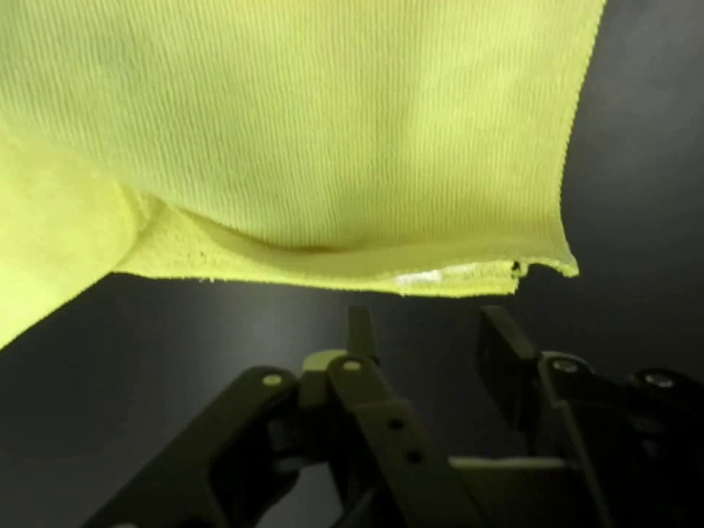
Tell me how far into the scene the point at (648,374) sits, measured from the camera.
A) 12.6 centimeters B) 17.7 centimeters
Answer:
A
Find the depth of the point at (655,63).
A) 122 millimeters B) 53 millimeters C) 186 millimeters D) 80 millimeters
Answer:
C
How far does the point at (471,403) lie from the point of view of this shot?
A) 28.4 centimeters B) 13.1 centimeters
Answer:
A
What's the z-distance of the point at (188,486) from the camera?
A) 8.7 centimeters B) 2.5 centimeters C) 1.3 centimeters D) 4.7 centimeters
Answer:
A
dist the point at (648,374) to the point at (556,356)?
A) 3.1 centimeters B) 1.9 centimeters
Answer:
B
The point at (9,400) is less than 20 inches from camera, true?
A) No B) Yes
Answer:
B
